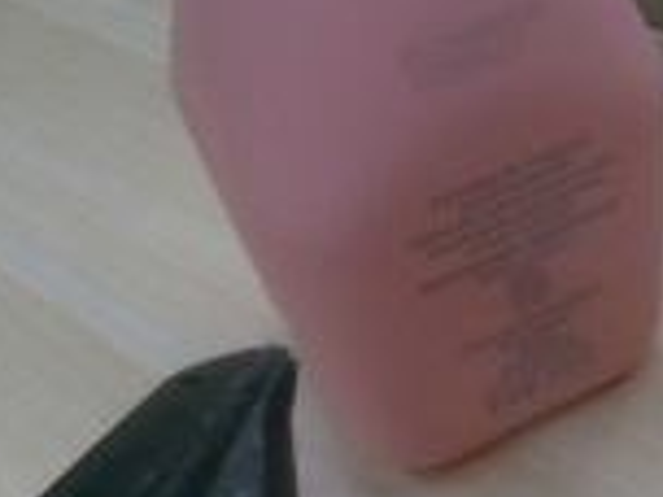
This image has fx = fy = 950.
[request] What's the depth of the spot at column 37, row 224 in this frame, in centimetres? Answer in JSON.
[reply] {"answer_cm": 26.6}
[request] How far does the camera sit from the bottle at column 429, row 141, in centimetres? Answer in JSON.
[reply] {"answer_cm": 12.7}
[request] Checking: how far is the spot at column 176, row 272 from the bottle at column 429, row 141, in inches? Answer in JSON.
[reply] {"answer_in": 4.9}
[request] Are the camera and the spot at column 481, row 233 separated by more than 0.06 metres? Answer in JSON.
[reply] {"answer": true}
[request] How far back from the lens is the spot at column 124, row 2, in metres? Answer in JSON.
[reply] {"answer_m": 0.346}
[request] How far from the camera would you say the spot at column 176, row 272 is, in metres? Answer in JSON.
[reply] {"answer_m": 0.240}
